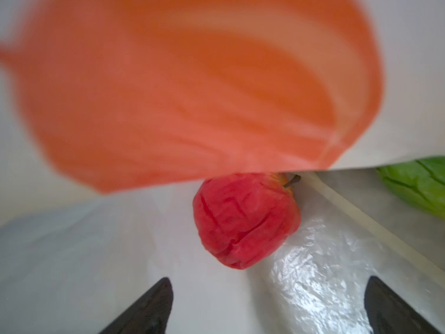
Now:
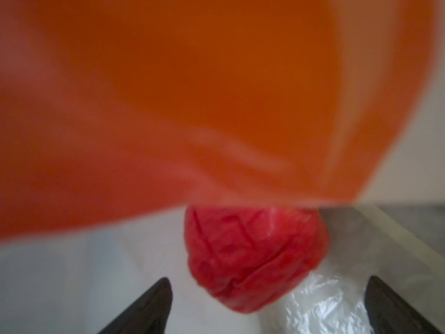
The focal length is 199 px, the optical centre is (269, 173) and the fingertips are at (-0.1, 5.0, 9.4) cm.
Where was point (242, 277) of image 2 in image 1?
[238, 239]
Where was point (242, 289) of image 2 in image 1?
[238, 248]
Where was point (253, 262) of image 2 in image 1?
[246, 228]
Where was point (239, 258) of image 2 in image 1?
[235, 225]
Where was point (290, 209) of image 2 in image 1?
[269, 191]
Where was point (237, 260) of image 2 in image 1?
[234, 227]
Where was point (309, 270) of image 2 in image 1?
[285, 234]
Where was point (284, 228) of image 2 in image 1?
[266, 204]
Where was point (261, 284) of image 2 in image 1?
[251, 244]
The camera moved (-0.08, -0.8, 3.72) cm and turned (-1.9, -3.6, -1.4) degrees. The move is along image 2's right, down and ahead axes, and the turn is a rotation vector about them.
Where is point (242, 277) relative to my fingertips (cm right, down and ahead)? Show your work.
Match in image 1: (238, 239)
Lens distortion: small
With the camera's turn undone = (238, 239) rotated by (1.9, 3.6, 1.4) degrees = (249, 231)
Parallax in y = 231 - 277 = -46 px
Pixels from centre = 231 - 173 = 58 px
Depth = (focal length * move down - pixels from centre * move ahead) / parallax = (199 * (-0.8) - 58 * 3.72) / (-46) = (-159.2 - 215.76) / (-46) = -374.96 / (-46) = 8.2 cm
Right of the camera ~ -1.1 cm
Down from the camera ~ 4.0 cm
From the fingertips = (right, down, depth) - fingertips = (-1.1, 4.0, 8.2) - (-0.1, 5.0, 9.4) = (-1.0, -1.0, -1.2) cm
Between the fingers? maybe
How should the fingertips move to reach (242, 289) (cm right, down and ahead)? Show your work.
Match in image 1: (238, 248)
Lens distortion: small
With the camera's turn undone = (238, 248) rotated by (1.9, 3.6, 1.4) degrees = (249, 239)
Parallax in y = 239 - 289 = -50 px
Pixels from centre = 239 - 173 = 66 px
Depth = (focal length * move down - pixels from centre * move ahead) / parallax = (199 * (-0.8) - 66 * 3.72) / (-50) = (-159.2 - 245.52) / (-50) = -404.72 / (-50) = 8.1 cm
Right of the camera ~ -1.1 cm
Down from the camera ~ 4.4 cm
From the fingertips = (right, down, depth) - fingertips = (-1.1, 4.4, 8.1) - (-0.1, 5.0, 9.4) = (-1.0, -0.6, -1.3) cm
Between the fingers? maybe
